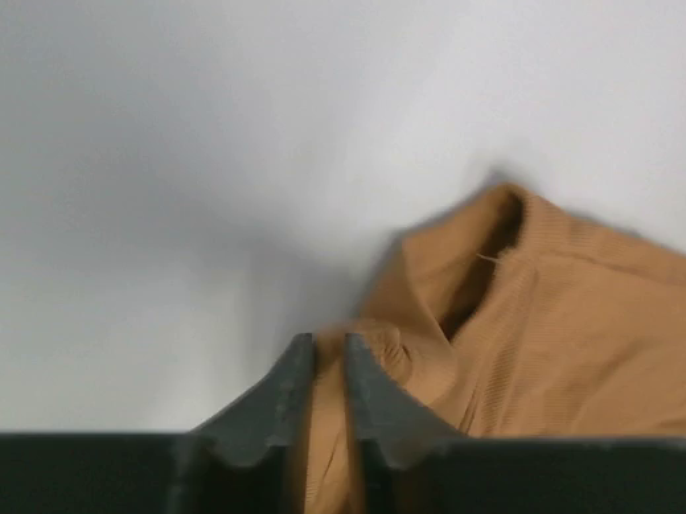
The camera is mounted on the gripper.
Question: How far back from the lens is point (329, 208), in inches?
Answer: 7.0in, roughly.

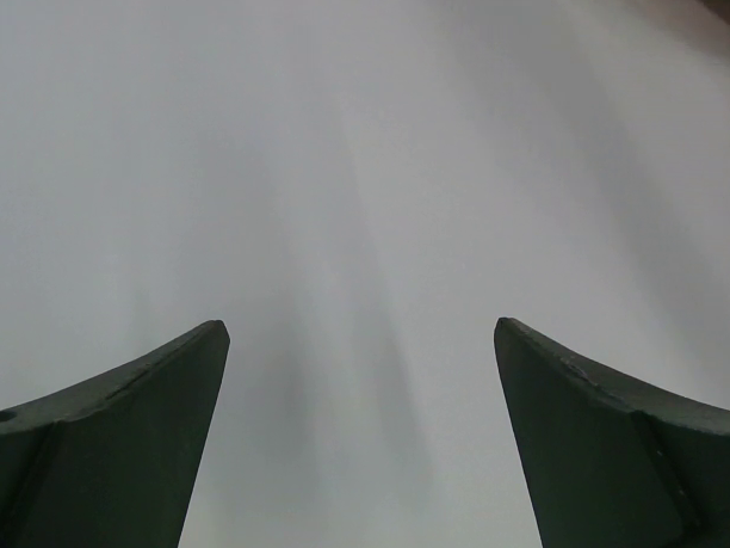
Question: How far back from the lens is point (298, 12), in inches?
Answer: 14.3in, roughly.

